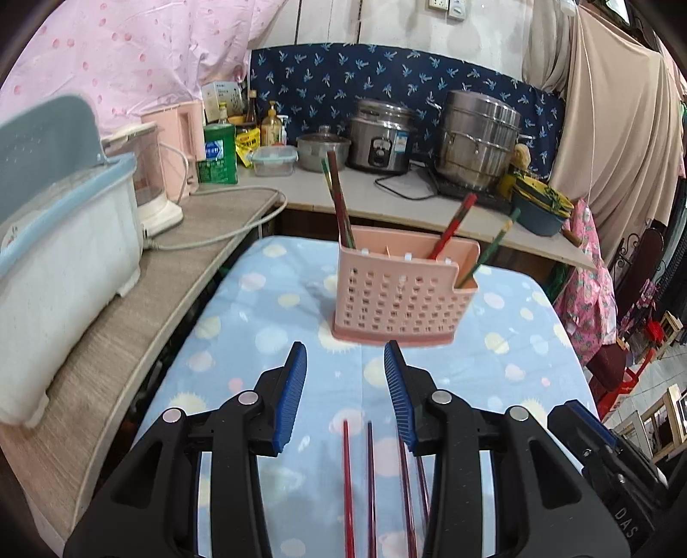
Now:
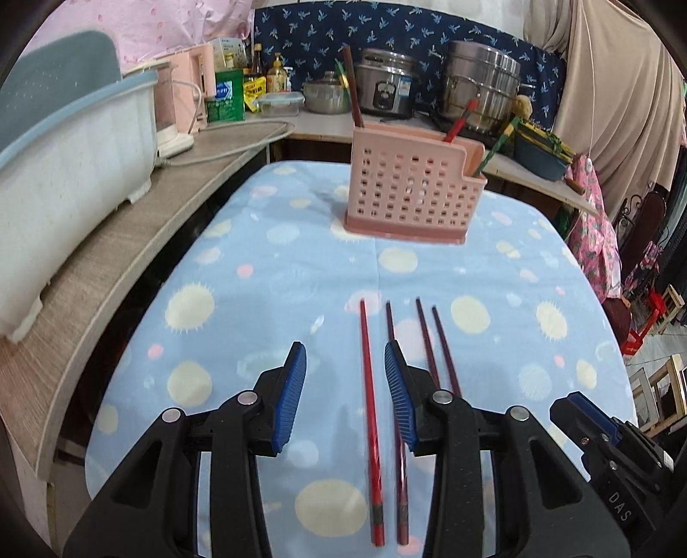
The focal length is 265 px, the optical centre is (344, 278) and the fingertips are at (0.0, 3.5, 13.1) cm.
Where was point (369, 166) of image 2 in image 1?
[355, 285]
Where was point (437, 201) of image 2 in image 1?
[425, 313]
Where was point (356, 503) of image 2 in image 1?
out of view
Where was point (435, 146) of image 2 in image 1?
[424, 265]
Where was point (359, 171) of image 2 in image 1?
[345, 288]
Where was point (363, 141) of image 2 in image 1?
[349, 262]
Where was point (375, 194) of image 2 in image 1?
[362, 309]
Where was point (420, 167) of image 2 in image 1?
[408, 285]
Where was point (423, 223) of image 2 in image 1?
[410, 332]
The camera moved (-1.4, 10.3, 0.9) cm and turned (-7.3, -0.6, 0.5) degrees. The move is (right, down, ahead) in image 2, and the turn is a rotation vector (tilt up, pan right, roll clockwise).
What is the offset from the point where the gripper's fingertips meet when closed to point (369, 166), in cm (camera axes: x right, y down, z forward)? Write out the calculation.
Same point in image 1: (355, 285)
Lens distortion: too large to triangulate
Depth by eye ≈ 29.6 cm
Right of the camera ≈ 2.9 cm
Down from the camera ≈ -13.4 cm
Offset = (right, down, depth) - fingertips = (2.9, -13.4, 29.6) - (0.0, 3.5, 13.1) = (2.9, -16.9, 16.5) cm
Is that point where the fingertips would close? no
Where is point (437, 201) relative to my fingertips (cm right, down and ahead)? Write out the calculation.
Same point in image 1: (425, 313)
Lens distortion: too large to triangulate
Depth by eye ≈ 32.0 cm
Right of the camera ≈ 12.1 cm
Down from the camera ≈ -10.0 cm
Offset = (right, down, depth) - fingertips = (12.1, -10.0, 32.0) - (0.0, 3.5, 13.1) = (12.1, -13.5, 18.9) cm
Is that point where the fingertips would close? no
